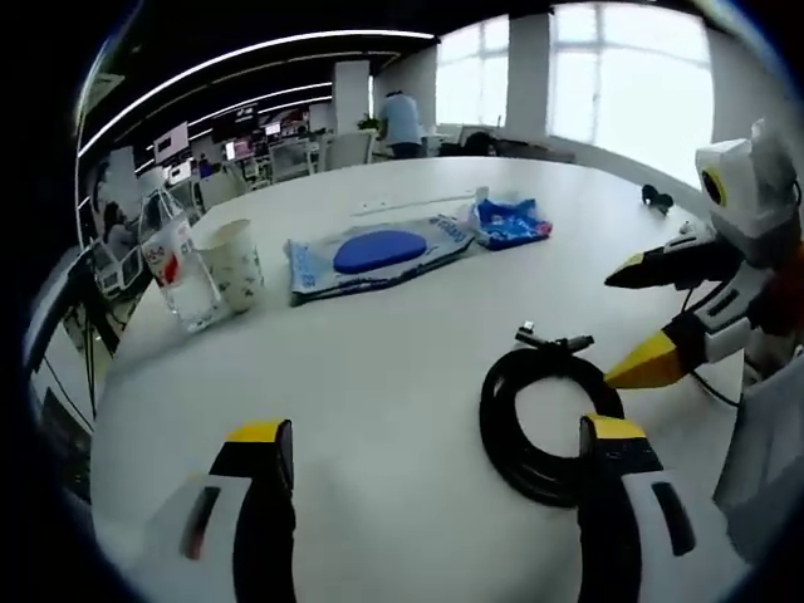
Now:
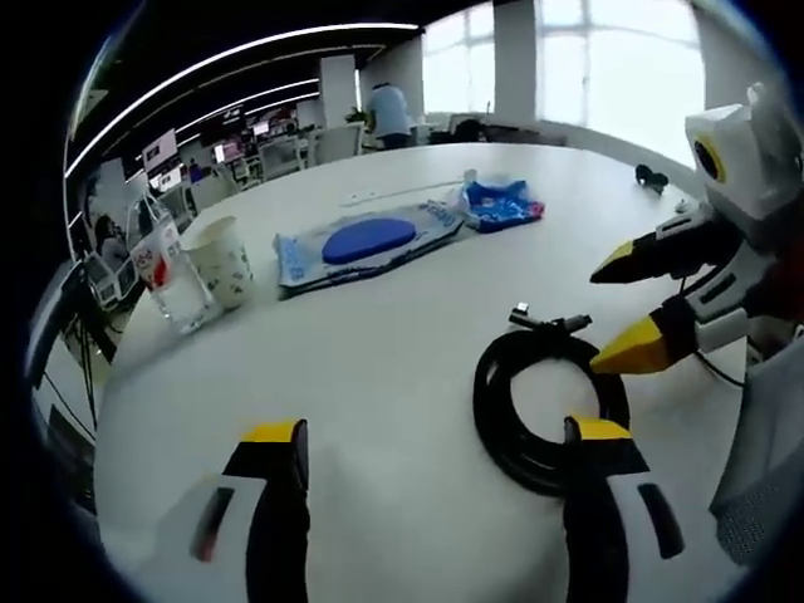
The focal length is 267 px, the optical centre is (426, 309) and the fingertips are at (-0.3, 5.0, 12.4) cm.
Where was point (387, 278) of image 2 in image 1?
[398, 290]
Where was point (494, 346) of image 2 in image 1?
[500, 362]
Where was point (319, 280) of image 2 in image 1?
[330, 289]
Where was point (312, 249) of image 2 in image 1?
[323, 257]
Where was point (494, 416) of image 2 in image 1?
[499, 430]
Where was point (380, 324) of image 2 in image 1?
[390, 336]
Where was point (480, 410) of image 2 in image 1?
[486, 423]
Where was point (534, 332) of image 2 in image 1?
[539, 350]
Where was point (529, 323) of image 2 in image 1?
[534, 341]
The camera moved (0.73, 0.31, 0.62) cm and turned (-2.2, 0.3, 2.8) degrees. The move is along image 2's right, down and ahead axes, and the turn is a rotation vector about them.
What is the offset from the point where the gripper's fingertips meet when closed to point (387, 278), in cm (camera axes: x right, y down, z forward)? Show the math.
Same point in image 1: (398, 290)
Lens distortion: small
With the camera's turn undone = (398, 290) rotated by (2.2, -0.3, -2.8) degrees = (395, 281)
Disparity in x = 395 - 387 = 8 px, too small to triangulate
Depth ≈ 24.8 cm
Right of the camera = (x - centre x) × depth / focal length = (387 - 426) × 24.8 / 267 = -3.6 cm
Down from the camera = (y - centre y) × depth / focal length = (278 - 309) × 24.8 / 267 = -2.9 cm
From the fingertips = (right, down, depth) - fingertips = (-3.6, -2.9, 24.8) - (-0.3, 5.0, 12.4) = (-3.3, -7.9, 12.4) cm
Is that point where the fingertips would close? no
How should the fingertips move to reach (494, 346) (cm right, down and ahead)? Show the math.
Same point in image 1: (500, 362)
Lens distortion: small
With the camera's turn undone = (500, 362) rotated by (2.2, -0.3, -2.8) degrees = (500, 348)
Disparity in x = 500 - 494 = 6 px, too small to triangulate
Depth ≈ 16.7 cm
Right of the camera ≈ 4.4 cm
Down from the camera ≈ 2.4 cm
From the fingertips = (right, down, depth) - fingertips = (4.4, 2.4, 16.7) - (-0.3, 5.0, 12.4) = (4.7, -2.6, 4.3) cm
Is that point where the fingertips would close? no
